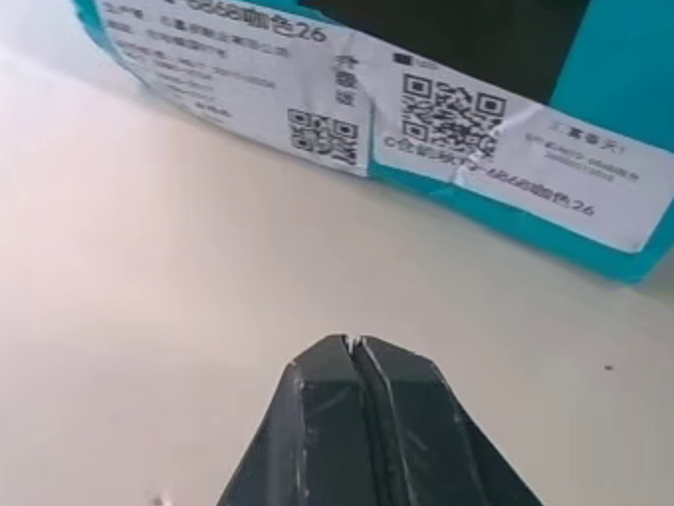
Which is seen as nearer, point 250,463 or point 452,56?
point 250,463

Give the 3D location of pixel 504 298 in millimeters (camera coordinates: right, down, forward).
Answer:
(32, 9, 154)

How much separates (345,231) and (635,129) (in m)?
0.06

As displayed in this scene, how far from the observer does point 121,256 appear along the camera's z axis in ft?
0.52

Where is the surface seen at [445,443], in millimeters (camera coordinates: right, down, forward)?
(10, 18, 72)

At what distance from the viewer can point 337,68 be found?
141 mm

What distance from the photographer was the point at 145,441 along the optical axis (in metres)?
0.14

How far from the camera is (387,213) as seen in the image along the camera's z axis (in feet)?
0.54

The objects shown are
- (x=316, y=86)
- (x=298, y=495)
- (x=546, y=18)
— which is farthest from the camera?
(x=316, y=86)

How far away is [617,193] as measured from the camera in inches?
5.36

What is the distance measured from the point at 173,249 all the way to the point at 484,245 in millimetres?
63

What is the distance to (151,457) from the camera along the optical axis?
0.14 meters

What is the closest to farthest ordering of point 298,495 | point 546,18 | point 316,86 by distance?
point 298,495 < point 546,18 < point 316,86

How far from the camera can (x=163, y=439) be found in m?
0.14

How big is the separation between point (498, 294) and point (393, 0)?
0.200 ft

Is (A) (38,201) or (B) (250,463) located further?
(A) (38,201)

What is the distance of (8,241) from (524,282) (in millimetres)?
105

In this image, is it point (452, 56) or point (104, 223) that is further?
point (104, 223)

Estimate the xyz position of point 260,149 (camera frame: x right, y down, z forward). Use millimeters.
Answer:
(-16, -22, 169)

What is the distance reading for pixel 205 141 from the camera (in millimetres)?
170

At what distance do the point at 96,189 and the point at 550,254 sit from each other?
94 mm

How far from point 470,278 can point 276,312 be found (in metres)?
0.04

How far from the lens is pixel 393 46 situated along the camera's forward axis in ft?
0.43
